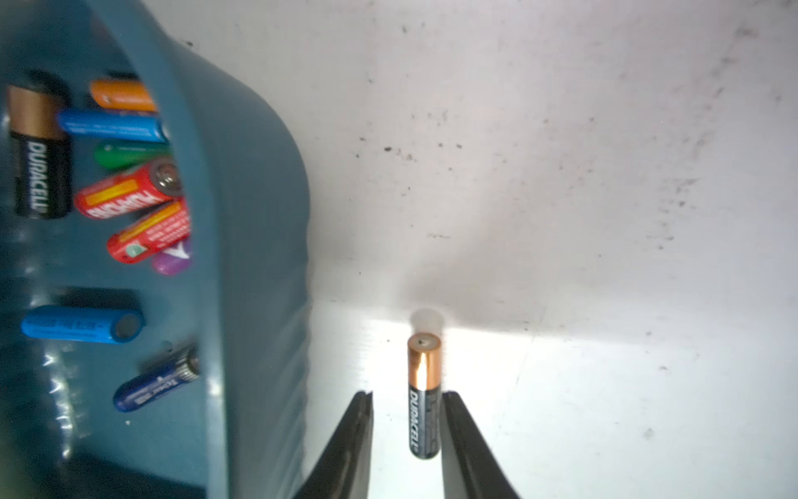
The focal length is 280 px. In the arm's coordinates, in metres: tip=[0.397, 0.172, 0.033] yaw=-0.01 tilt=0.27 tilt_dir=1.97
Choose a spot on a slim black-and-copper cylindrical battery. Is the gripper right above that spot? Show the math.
Slim black-and-copper cylindrical battery: at (425, 397)
Where the gripper would land: (405, 377)
Offset right in the image ≈ 0.008 m
Offset up in the image ≈ -0.006 m
Image right, in the arm's axes = (cos(yaw), sin(yaw)) = (cos(-0.01), sin(-0.01)) = (1.000, -0.010)
Image up, in the arm's axes = (-sin(yaw), cos(yaw)) = (0.010, 1.000)
Move = offset right · image right + offset up · image up = 0.008 · (1.000, -0.010) + (-0.006) · (0.010, 1.000) = (0.008, -0.006) m
Target = tip + move = (0.397, 0.172) + (0.008, -0.006) = (0.405, 0.166) m
Length of the move = √(0.008² + (-0.006)²) = 0.010 m
Lined up (within 0.02 m)? 0.010 < 0.02, so yes
